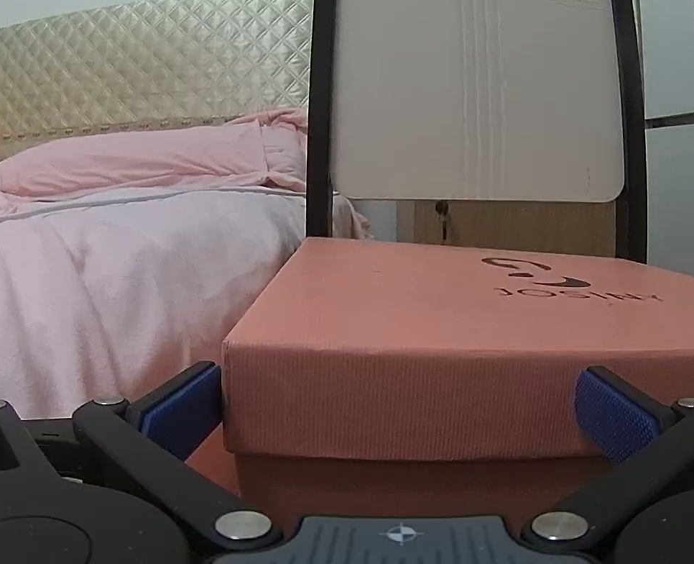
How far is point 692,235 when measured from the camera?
110.5 cm

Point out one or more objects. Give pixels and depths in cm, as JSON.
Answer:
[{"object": "salmon-pink lidded box", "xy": [478, 355], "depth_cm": 13.6}]

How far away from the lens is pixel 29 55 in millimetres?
1206

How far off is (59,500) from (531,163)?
502 mm

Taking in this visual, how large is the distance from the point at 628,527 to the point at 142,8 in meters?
1.460

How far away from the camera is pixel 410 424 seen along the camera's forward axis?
13.6 centimetres

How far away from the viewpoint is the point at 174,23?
1.191 meters

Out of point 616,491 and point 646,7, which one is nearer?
point 616,491

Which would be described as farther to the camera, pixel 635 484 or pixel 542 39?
pixel 542 39

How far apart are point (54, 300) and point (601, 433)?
0.204 m

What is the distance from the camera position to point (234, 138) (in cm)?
92.8

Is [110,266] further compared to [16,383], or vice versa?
[110,266]

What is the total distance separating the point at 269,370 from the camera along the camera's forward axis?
13.5cm

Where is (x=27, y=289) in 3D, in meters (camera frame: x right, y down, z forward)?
(-0.137, 0.006, 0.201)

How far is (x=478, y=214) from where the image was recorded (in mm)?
920

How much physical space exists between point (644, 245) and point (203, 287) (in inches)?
16.37

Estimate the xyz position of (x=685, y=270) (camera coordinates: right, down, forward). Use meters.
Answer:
(0.829, -0.016, 1.139)

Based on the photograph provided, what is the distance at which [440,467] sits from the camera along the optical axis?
138mm
